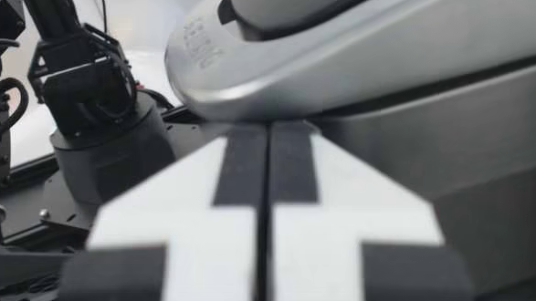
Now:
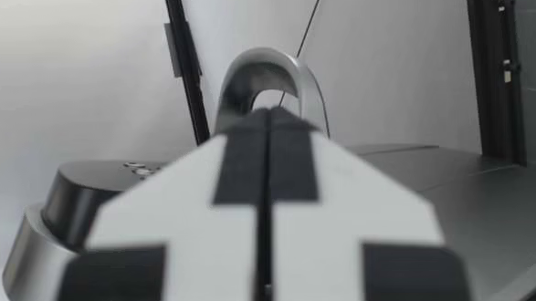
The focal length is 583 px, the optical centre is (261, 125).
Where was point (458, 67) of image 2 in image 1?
out of view
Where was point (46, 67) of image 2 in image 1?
out of view
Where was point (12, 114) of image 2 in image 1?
out of view
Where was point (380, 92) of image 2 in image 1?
out of view
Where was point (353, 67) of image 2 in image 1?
out of view
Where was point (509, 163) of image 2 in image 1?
out of view
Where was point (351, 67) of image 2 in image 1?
out of view
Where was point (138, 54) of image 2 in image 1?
out of view
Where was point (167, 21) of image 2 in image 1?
out of view
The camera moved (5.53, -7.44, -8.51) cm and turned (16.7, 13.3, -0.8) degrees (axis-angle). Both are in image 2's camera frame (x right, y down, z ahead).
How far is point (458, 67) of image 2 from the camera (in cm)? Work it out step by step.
In image 1: out of view, so can't triangulate
Estimated depth ~ 40.0 cm
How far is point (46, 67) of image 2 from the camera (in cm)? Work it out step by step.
In image 1: out of view, so can't triangulate
Estimated depth ~ 83.7 cm
